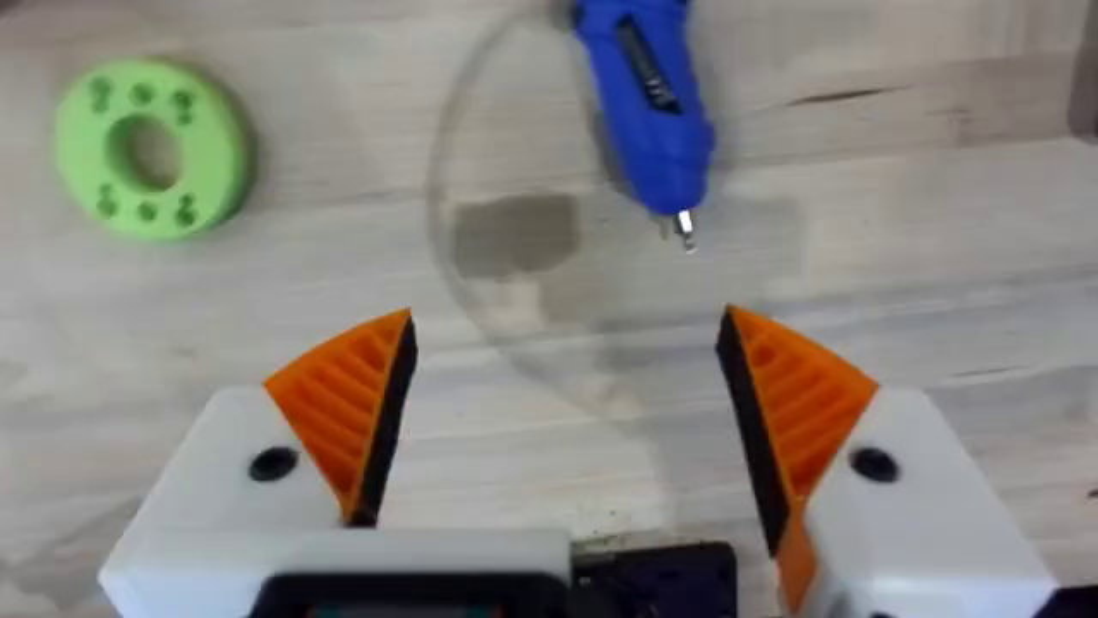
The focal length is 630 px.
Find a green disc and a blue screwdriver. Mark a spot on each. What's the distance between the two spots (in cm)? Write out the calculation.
Green disc: pixel (134, 93), depth ≈ 30.5 cm
Blue screwdriver: pixel (630, 31), depth ≈ 28.1 cm
Difference in the image plane ≈ 23.9 cm
Depth difference = 30.5 − 28.1 = 2.4 cm
Straight-line distance = √(difference in the image plane² + depth difference²) = √(23.9² + 2.4²) = 24.0 cm
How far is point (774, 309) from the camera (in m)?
0.369
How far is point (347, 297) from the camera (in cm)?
35.9
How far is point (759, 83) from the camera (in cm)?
33.0
